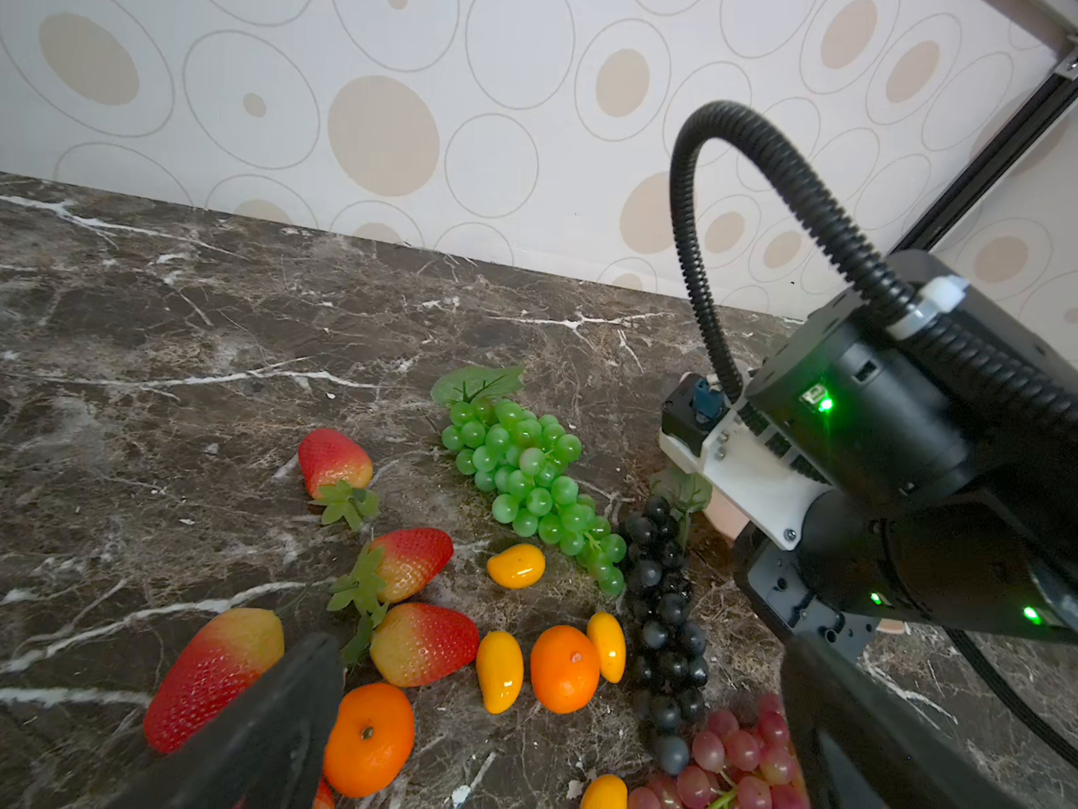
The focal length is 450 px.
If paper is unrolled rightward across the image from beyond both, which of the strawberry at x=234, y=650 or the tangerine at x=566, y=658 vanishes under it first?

The strawberry.

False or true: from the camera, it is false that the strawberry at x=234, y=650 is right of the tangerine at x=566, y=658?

True.

